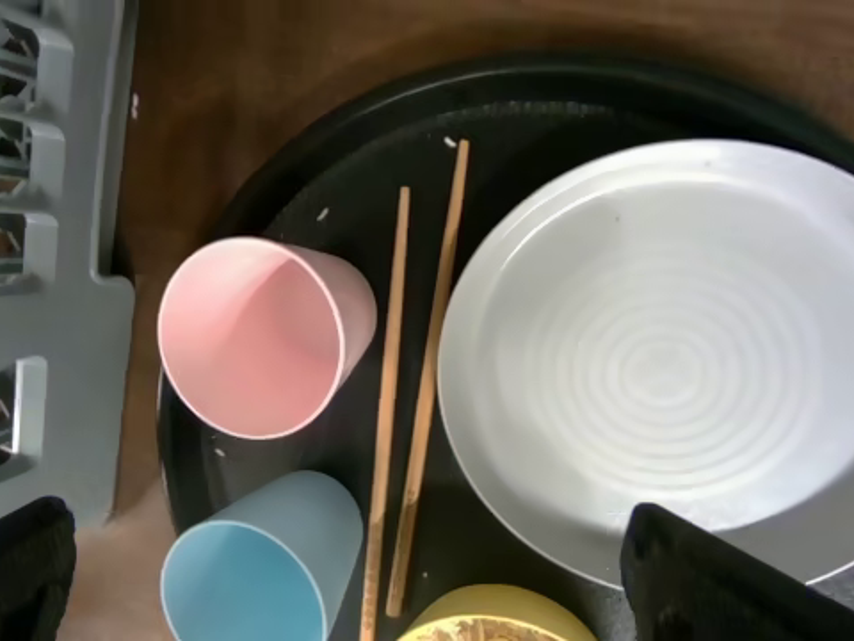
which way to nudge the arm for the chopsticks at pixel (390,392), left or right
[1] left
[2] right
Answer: 2
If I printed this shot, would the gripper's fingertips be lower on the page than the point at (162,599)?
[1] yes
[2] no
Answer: 2
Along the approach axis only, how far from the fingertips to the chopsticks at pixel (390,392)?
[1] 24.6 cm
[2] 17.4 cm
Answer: 2
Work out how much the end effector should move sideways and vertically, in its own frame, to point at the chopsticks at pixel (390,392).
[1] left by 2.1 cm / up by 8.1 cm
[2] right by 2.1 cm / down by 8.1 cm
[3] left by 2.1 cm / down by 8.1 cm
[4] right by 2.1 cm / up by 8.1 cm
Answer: 2
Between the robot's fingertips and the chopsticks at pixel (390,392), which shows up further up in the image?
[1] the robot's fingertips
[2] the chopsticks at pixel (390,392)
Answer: 2
